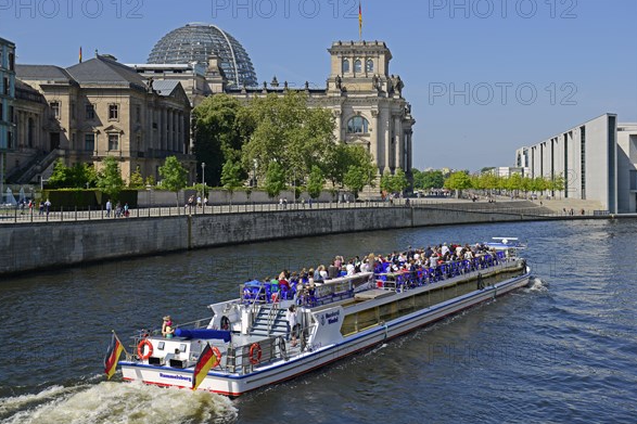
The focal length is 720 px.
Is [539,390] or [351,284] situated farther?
[351,284]

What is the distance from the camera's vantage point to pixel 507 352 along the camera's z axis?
32083 mm

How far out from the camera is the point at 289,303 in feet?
99.9

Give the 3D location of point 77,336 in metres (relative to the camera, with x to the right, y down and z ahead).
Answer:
(-11.00, 5.70, 33.07)

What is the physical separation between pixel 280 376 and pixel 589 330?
18.3 meters

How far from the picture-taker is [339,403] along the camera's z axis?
25.2m

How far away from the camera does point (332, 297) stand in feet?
105

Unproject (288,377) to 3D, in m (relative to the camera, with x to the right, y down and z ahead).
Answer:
(-1.13, 6.17, 26.93)

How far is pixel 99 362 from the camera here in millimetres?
29085

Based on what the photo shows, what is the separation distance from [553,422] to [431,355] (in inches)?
327

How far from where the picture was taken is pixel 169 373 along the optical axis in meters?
24.9

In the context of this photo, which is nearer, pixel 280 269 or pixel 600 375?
pixel 600 375

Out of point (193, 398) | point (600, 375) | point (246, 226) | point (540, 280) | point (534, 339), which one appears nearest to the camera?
point (193, 398)

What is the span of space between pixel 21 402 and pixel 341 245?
55413 mm

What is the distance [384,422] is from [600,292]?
29402 mm

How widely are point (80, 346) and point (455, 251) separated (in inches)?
996

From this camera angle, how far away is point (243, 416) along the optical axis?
23.5 m

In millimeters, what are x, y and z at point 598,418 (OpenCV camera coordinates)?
(9421, 6938, 24398)

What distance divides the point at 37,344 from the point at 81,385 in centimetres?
669

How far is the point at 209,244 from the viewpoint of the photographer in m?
71.9

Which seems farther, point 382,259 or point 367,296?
point 382,259

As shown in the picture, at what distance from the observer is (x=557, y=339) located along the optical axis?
3446 cm

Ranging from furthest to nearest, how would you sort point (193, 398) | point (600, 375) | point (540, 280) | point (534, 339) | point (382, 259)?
point (540, 280), point (382, 259), point (534, 339), point (600, 375), point (193, 398)
